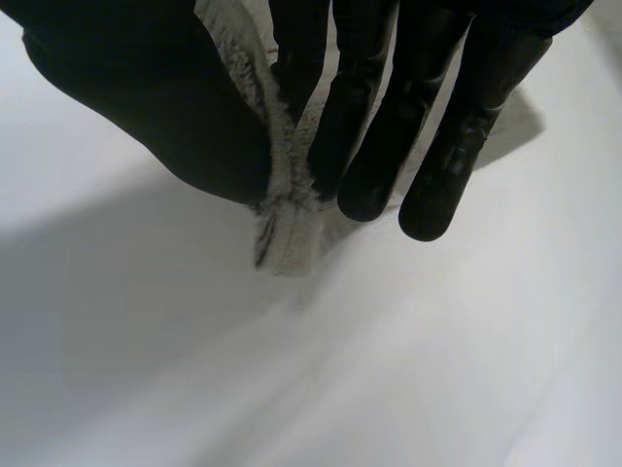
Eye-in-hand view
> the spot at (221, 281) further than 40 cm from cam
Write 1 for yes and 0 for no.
0
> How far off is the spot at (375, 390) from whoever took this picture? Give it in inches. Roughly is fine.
Close to 9 in.
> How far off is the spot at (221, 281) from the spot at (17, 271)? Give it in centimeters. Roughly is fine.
~9 cm
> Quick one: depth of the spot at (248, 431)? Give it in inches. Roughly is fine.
Around 8 in.
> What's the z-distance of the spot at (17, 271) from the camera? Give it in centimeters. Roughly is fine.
That's 17 cm.
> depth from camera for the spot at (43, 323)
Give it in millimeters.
177 mm from the camera.
